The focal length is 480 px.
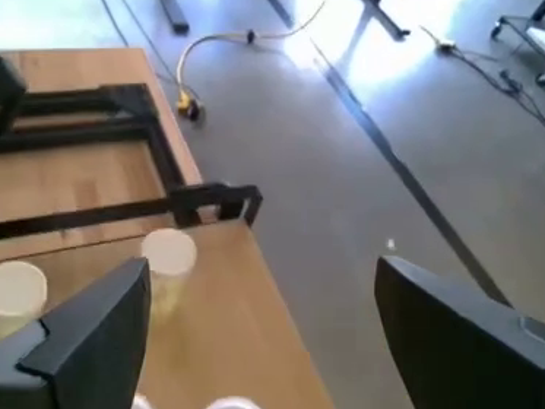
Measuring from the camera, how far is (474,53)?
3.01m

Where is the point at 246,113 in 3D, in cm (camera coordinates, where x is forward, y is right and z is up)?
(204.6, -11.9, 39.7)

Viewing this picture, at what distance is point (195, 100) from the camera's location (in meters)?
1.96

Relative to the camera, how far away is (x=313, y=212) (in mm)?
1794

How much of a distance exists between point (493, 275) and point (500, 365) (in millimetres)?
1966

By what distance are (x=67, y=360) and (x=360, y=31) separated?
300.4cm

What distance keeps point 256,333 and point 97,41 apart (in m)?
2.13

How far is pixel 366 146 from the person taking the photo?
84.29 inches

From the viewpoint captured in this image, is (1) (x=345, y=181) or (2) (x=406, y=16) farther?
(2) (x=406, y=16)

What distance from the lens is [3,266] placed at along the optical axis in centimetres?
19.4

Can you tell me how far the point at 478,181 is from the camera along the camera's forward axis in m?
2.21

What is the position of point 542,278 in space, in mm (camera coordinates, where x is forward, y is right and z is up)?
(1925, 1030, -282)

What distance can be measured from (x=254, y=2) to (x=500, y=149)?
1.54 m

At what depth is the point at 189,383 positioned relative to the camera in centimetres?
25.3

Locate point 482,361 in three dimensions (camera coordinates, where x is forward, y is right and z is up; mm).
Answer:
(73, 31, -23)

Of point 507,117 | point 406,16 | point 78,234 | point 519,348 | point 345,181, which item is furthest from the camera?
point 406,16

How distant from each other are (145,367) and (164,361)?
0.035ft

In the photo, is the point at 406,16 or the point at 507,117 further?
the point at 406,16

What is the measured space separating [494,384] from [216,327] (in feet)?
0.72

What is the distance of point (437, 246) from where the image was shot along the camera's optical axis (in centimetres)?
186.6

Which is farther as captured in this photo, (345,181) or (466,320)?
(345,181)

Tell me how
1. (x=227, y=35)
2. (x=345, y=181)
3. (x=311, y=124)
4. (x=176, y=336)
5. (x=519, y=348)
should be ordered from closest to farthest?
(x=519, y=348), (x=176, y=336), (x=345, y=181), (x=311, y=124), (x=227, y=35)

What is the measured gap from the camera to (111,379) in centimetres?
7.7
